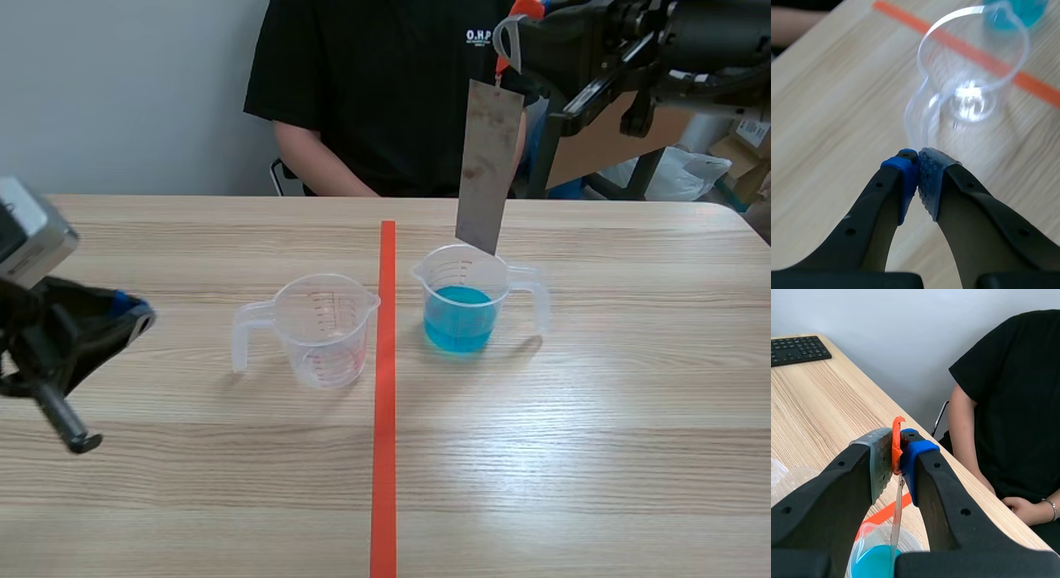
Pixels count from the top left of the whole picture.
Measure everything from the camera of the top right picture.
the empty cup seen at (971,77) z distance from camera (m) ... 0.307
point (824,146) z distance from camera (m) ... 0.310
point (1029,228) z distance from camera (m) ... 0.070
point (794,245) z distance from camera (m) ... 0.262
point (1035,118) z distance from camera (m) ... 0.267
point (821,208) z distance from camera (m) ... 0.274
